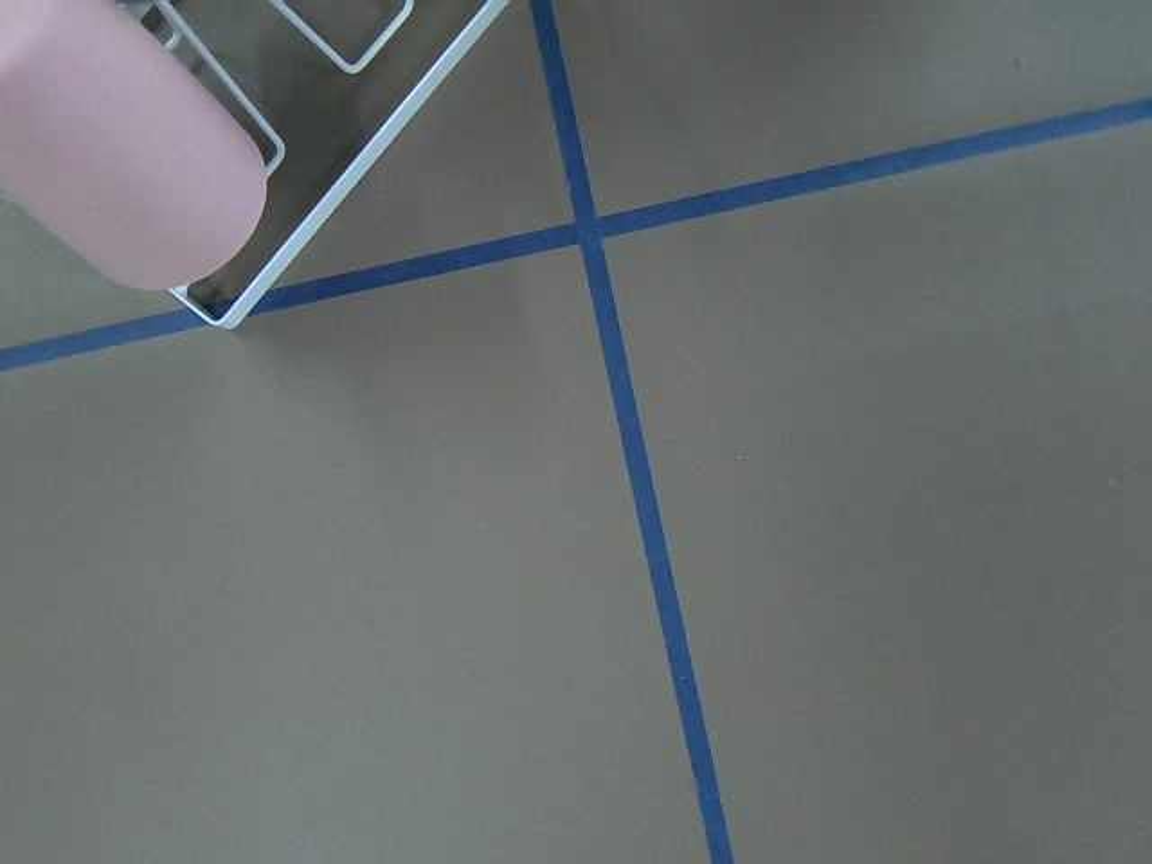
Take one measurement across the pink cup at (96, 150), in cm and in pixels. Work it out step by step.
Physical size ≈ 7.0 cm
Endpoints: (37, 218), (176, 61)
Size in the image = √((176 − 37)² + (218 − 61)²) = 210 px
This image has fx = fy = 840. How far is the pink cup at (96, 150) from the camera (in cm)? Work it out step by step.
Distance = focal length × physical size ÷ size in the image = 840 × 7.0 ÷ 210 = 28.0 cm
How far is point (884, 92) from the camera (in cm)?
37.8
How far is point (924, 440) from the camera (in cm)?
37.5
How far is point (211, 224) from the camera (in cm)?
30.4
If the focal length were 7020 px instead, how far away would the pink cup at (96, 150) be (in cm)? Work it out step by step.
Distance = focal length × physical size ÷ size in the image = 7020 × 7.0 ÷ 210 = 234.0 cm
